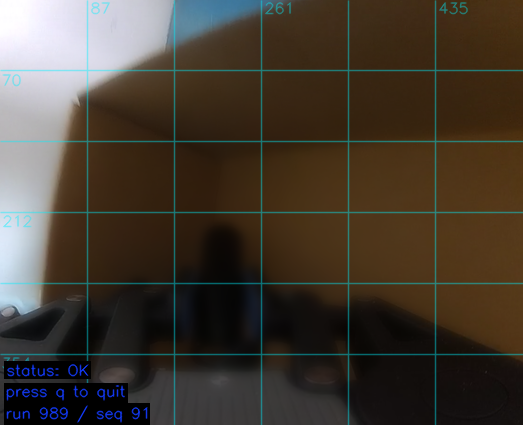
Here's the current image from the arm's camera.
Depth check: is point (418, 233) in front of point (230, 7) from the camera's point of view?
yes
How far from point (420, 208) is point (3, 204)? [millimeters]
682
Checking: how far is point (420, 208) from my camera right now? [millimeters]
171
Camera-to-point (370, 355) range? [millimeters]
72
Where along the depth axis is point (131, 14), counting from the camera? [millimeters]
726
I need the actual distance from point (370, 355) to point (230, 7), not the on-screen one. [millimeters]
298
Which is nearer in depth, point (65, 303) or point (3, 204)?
point (65, 303)
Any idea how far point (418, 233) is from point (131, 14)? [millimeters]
846
